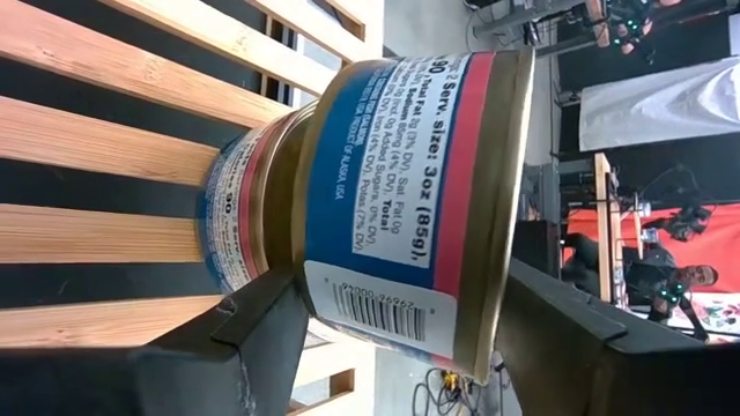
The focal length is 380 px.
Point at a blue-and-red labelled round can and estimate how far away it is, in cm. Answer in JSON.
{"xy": [412, 151], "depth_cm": 7.5}
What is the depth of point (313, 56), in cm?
19.3
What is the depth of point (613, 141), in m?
4.497
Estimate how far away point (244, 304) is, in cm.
7.2
